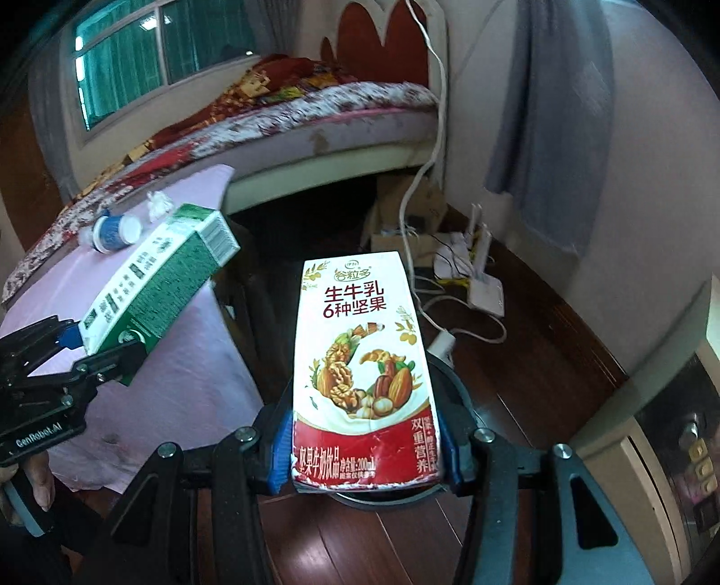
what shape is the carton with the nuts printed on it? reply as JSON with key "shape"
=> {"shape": "rectangular box"}
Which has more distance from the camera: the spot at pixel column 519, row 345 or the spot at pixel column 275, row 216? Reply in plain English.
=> Measured from the camera, the farther of the spot at pixel column 275, row 216 and the spot at pixel column 519, row 345 is the spot at pixel column 275, row 216.
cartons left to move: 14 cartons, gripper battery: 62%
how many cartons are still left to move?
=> There are 14 cartons left to move.
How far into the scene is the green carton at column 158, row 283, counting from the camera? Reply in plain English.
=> Relative to the camera, the green carton at column 158, row 283 sits at a depth of 129 millimetres.
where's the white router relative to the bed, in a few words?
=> on the floor, right of the bed
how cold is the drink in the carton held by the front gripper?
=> Can't tell its temperature from a photo.
